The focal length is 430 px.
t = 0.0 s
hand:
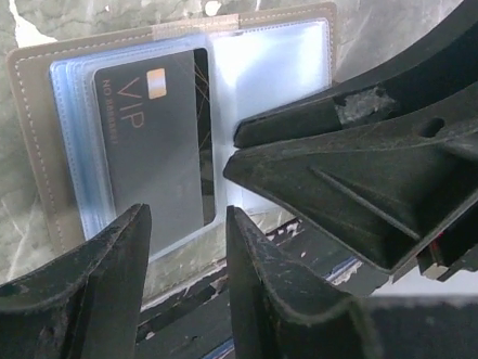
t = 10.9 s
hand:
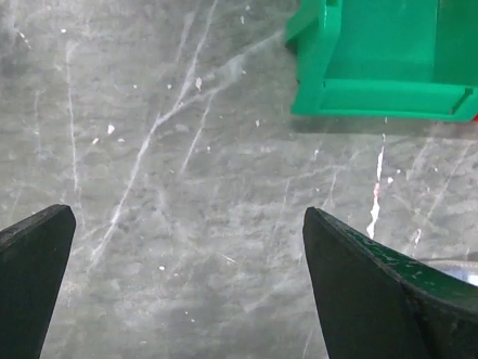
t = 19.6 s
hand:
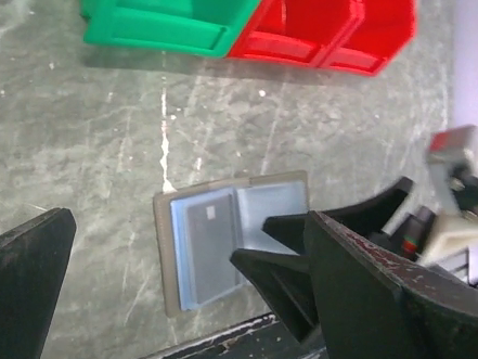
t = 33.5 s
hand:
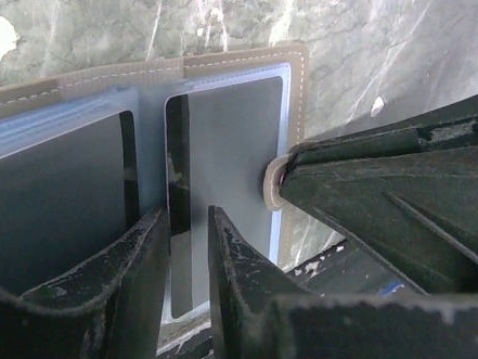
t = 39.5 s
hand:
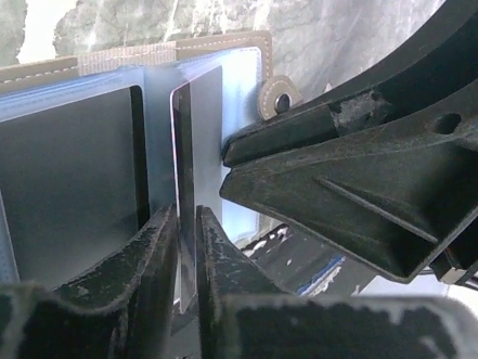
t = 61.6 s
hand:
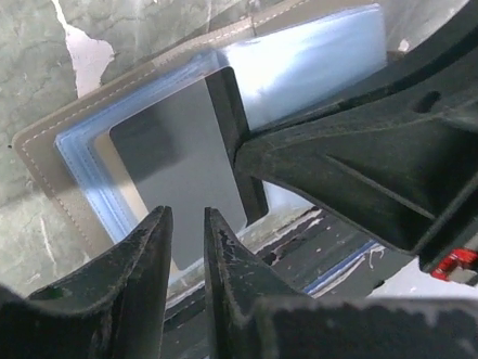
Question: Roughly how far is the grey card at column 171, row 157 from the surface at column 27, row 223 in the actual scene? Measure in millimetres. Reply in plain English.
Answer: Between the grey card at column 171, row 157 and the surface at column 27, row 223, the distance is 61 mm.

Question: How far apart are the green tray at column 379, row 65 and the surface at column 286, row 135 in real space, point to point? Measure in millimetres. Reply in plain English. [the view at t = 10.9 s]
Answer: Measured point to point, the green tray at column 379, row 65 and the surface at column 286, row 135 are 83 mm apart.

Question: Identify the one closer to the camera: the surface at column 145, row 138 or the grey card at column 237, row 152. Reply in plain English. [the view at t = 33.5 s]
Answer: Of the surface at column 145, row 138 and the grey card at column 237, row 152, nearest the camera position is the surface at column 145, row 138.

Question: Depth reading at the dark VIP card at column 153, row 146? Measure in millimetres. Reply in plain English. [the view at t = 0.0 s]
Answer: The depth at the dark VIP card at column 153, row 146 is 174 mm.

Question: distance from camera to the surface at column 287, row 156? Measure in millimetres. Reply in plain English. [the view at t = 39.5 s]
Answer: Relative to the camera, the surface at column 287, row 156 sits at a depth of 157 mm.

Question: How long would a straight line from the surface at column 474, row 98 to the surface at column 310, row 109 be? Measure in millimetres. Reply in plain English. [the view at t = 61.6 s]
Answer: distance from the surface at column 474, row 98 to the surface at column 310, row 109 is roughly 63 mm

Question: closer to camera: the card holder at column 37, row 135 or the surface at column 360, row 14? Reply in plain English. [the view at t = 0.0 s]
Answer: Weighing the card holder at column 37, row 135 against the surface at column 360, row 14 for camera distance, the nearer is the card holder at column 37, row 135.

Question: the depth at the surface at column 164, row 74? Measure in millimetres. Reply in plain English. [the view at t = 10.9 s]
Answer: In camera coordinates, the surface at column 164, row 74 has a depth of 283 mm.

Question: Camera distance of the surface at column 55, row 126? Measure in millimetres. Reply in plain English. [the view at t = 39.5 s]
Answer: The surface at column 55, row 126 appears at a camera distance of 112 mm.

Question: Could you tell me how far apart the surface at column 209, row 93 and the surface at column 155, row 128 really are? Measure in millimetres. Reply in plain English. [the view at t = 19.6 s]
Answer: The vector from the surface at column 209, row 93 to the surface at column 155, row 128 has a length of 66 mm.

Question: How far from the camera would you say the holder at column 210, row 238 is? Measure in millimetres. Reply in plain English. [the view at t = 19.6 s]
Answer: Measured from the camera, the holder at column 210, row 238 is 380 mm away.

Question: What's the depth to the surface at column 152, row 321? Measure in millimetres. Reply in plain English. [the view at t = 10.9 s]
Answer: The distance between the camera and the surface at column 152, row 321 comes out to 300 mm.

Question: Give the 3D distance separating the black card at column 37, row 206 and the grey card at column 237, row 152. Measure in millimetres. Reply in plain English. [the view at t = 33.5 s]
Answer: The 3D distance between the black card at column 37, row 206 and the grey card at column 237, row 152 comes to 74 mm.

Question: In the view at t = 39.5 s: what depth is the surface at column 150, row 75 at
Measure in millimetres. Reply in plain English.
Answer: The depth at the surface at column 150, row 75 is 139 mm.

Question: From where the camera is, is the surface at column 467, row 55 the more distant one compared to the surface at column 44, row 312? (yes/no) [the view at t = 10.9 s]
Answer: yes

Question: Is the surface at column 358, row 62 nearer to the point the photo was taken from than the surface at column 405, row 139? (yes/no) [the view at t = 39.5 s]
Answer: no

